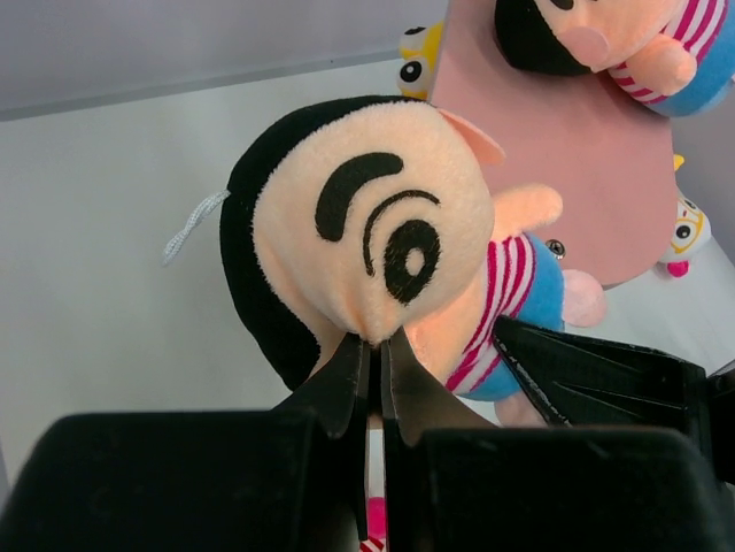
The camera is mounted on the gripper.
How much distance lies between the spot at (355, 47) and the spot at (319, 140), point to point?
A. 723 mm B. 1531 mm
A.
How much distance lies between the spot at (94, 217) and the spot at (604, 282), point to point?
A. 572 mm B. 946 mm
A.
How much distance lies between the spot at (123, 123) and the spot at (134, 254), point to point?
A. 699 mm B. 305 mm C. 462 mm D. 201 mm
D.
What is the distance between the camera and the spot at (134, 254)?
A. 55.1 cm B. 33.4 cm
A.
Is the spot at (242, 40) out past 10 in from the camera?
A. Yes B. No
A.
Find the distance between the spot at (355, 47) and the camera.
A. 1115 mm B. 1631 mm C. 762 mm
C.
